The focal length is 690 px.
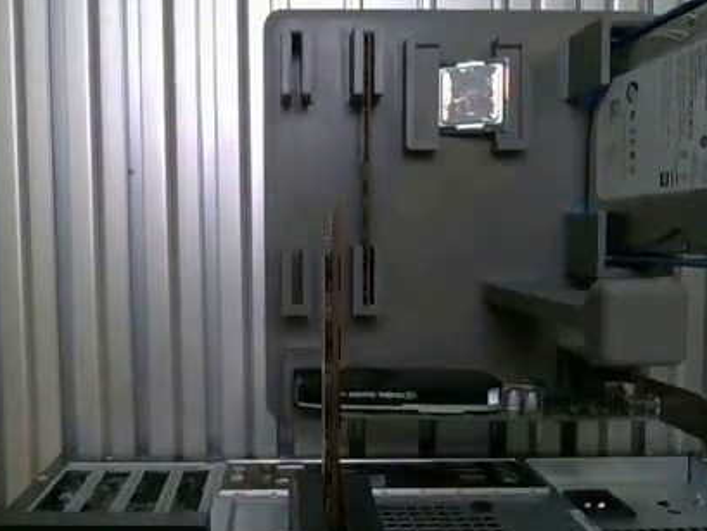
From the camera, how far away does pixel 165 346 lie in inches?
14.14

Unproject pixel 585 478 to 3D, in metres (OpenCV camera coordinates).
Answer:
(0.124, 0.115, 0.378)

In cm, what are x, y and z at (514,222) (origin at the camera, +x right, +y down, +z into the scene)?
(8.4, -2.3, 37.1)

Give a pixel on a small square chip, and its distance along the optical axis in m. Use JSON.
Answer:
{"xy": [469, 94], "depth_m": 0.357}

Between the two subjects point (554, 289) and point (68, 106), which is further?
point (68, 106)

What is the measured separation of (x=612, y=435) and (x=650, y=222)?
137mm

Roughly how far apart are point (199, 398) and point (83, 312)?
7.8 cm

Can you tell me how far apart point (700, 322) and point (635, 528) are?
0.129 m

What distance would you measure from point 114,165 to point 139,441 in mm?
150

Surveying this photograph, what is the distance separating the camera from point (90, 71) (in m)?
0.349

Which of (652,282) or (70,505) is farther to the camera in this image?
(70,505)

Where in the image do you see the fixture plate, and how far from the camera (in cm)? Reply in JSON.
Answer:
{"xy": [420, 296], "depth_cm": 36.7}

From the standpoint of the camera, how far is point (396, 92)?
35.9 centimetres

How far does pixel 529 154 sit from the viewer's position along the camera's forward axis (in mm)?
370

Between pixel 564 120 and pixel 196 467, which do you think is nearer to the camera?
pixel 196 467

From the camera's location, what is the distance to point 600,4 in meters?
0.380

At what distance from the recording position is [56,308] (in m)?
0.351

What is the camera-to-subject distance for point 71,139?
34.9 cm

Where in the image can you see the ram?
(327,364)

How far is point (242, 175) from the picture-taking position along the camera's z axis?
360 millimetres
